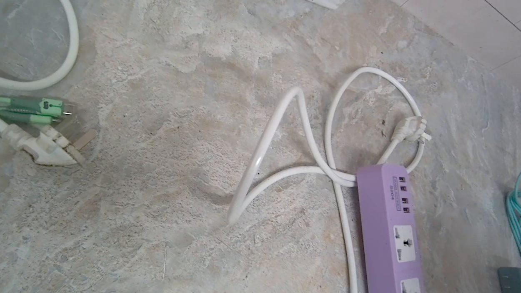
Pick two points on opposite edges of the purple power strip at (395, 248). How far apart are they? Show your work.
True size ≈ 6.1 cm
Edges: (364, 252), (419, 245)
Size in pixels = √((419 - 364)² + (252 - 245)²) = 55 px
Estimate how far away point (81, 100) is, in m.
0.23
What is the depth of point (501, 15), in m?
0.54
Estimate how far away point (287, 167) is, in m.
0.30
